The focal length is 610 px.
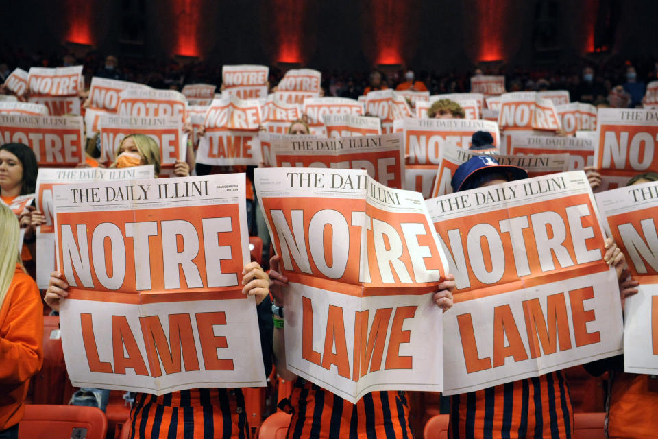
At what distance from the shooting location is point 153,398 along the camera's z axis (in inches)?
79.1

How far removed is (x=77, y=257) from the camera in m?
1.96

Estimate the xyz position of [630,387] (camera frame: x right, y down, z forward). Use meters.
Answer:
(1.03, 0.57, 2.09)

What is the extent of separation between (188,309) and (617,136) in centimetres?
283

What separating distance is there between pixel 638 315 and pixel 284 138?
273cm

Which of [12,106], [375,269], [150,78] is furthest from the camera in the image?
[150,78]

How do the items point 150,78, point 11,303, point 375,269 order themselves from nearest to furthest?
point 375,269
point 11,303
point 150,78

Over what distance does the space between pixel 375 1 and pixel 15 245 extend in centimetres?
2184

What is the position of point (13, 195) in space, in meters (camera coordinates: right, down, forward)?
(-1.94, -0.15, 3.76)

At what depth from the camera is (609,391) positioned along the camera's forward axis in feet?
7.11

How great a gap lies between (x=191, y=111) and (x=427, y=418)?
4.76 meters

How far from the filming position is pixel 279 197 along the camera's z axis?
6.05 feet

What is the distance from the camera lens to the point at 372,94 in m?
7.25

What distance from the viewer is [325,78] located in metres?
19.3

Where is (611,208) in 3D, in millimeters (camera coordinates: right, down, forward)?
(963, -39, 2082)

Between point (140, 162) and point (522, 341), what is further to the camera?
point (140, 162)

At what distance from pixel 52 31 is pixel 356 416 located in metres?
21.7

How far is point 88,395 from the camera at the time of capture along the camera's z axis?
293 cm

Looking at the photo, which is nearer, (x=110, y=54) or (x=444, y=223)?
(x=444, y=223)

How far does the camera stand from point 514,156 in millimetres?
3355

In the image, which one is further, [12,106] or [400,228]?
[12,106]

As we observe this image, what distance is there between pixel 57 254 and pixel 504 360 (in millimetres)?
1497

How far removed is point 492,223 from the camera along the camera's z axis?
2.04 meters
